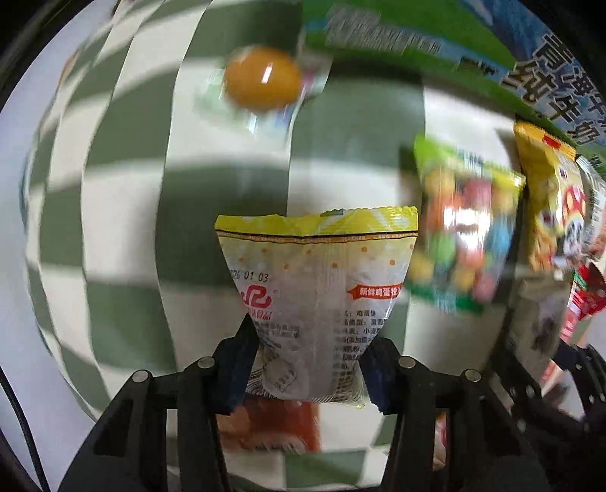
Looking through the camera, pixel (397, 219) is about 8 centimeters away.
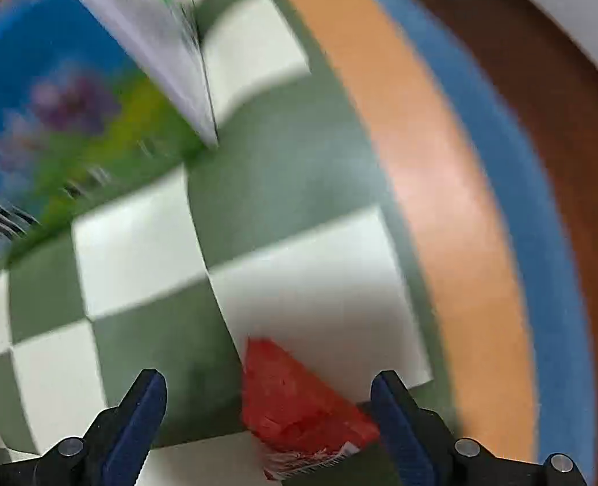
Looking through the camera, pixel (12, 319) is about 18 centimeters away.
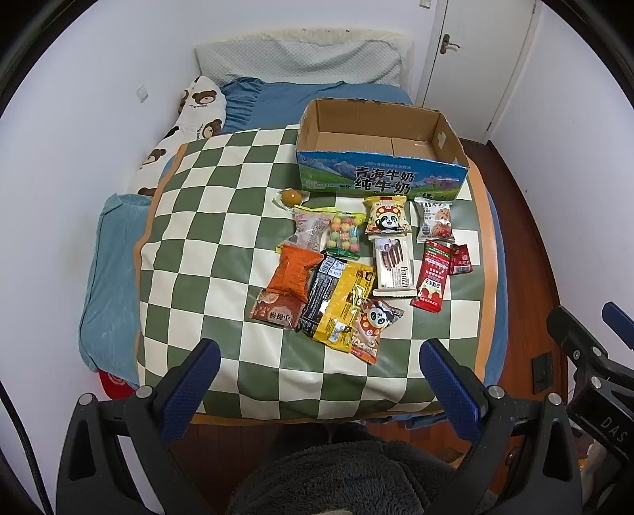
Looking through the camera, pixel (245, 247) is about 43 centimeters away.
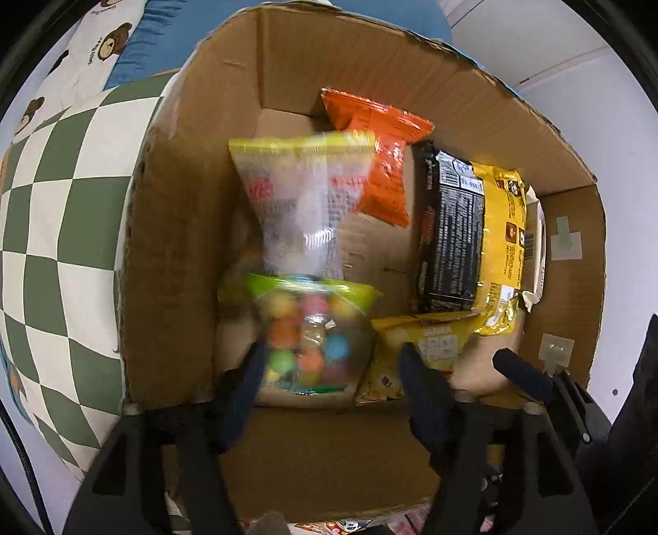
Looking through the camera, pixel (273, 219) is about 13 centimeters away.
